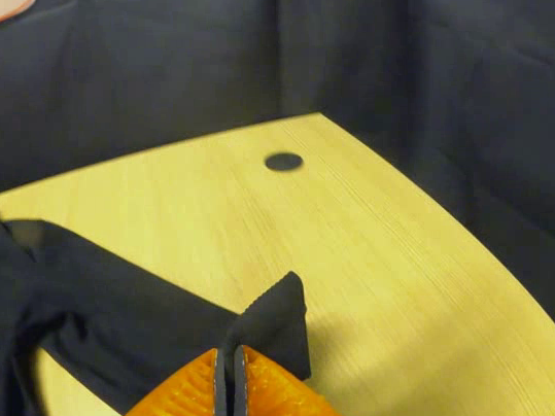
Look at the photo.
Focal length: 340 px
I'm trying to figure out if the surface at x=107, y=217 or the surface at x=379, y=289 is closer to the camera. Which?
(a) the surface at x=107, y=217 (b) the surface at x=379, y=289
Answer: (b) the surface at x=379, y=289
Say how far the surface at x=25, y=91 is from the yellow wooden table near x=391, y=267.
(a) 62.8 cm (b) 130.9 cm
Answer: (a) 62.8 cm
From where this photo was taken, how far away is the yellow wooden table near x=391, y=267?
(a) 33.1 cm (b) 69.0 cm
Answer: (a) 33.1 cm
How far from the camera would you say the surface at x=25, y=91 is?
(a) 7.2 cm (b) 13.1 cm (c) 23.9 cm (d) 43.4 cm
Answer: (d) 43.4 cm
